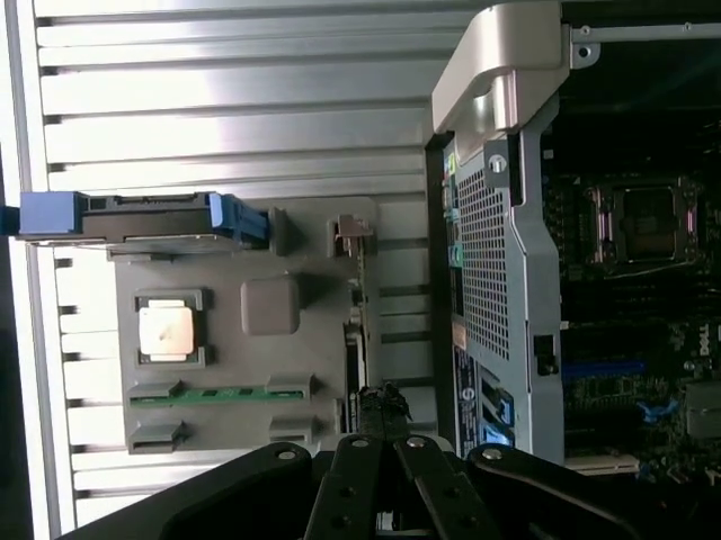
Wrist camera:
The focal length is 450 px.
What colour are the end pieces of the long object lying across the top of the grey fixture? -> Blue
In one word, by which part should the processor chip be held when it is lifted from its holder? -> Edges
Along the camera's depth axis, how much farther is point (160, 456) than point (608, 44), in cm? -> The gap is 16.8 centimetres.
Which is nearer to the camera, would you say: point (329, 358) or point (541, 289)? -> That's point (541, 289).
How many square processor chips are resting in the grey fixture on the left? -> There is one square processor chip in the grey fixture.
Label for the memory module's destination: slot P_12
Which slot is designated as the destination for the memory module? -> The memory module should go in slot P_12.
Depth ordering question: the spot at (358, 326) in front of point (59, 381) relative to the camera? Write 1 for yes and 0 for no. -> 1
